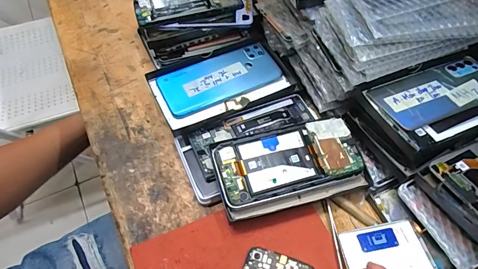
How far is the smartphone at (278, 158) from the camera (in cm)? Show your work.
Edges: (217, 180), (355, 141)
Real size across the view ~ 16.3 cm
Size in the image = sqrt((355 - 217)**2 + (180 - 141)**2) = 143 px
Focal length ~ 340 px
Distance from the camera = focal length * real size / size in the image = 340 * 16.3 / 143 = 38.8 cm
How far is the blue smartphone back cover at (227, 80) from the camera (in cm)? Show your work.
Edges: (163, 99), (272, 57)
Real size across the view ~ 16.0 cm
Size in the image = sqrt((272 - 163)**2 + (99 - 57)**2) = 117 px
Distance from the camera = focal length * real size / size in the image = 340 * 16.0 / 117 = 46.5 cm
